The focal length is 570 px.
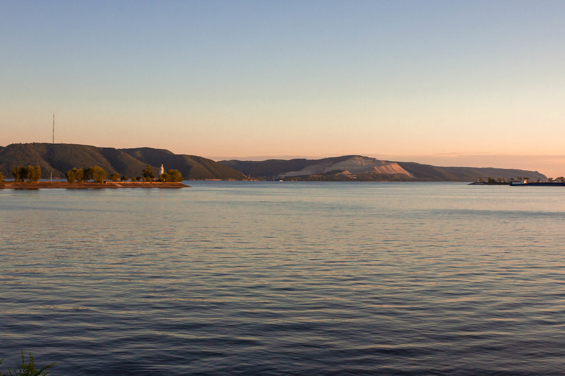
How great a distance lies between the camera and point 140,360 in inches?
975

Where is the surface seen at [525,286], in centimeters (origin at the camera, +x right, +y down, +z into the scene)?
(1777, 724, 4039)

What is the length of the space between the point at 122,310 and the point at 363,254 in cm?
2984

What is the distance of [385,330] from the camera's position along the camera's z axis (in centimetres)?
2863

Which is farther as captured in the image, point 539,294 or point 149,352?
point 539,294

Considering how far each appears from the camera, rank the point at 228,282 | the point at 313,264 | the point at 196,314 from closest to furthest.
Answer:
1. the point at 196,314
2. the point at 228,282
3. the point at 313,264

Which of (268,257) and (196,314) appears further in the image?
(268,257)

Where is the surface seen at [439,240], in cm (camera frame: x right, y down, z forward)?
(2009, 685, 7122)

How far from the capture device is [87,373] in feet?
76.4

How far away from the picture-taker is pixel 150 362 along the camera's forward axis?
2440 centimetres

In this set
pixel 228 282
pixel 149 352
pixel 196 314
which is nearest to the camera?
pixel 149 352

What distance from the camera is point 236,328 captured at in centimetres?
2951

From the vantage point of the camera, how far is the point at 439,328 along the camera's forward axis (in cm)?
2867

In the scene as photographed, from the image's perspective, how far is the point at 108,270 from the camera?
48.9 m

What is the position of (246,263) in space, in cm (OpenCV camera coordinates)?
(-312, 679, 5222)

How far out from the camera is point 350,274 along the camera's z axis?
4577cm

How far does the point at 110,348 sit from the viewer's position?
1045 inches

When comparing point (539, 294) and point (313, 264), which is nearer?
point (539, 294)

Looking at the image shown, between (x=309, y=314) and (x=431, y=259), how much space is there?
25625 millimetres

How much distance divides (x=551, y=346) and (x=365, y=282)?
17655 mm

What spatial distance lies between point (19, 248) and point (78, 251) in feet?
24.3

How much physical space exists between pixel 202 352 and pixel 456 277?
82.9 ft

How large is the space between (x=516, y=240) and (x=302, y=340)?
53.6m
